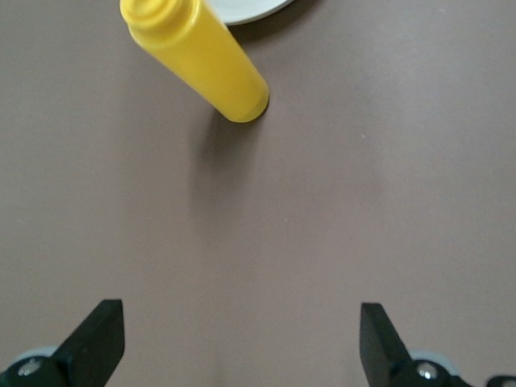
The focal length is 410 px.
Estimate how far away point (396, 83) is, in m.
0.317
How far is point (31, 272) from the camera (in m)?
0.368
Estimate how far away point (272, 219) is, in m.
0.317
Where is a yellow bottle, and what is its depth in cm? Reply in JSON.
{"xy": [170, 21], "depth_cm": 21.4}
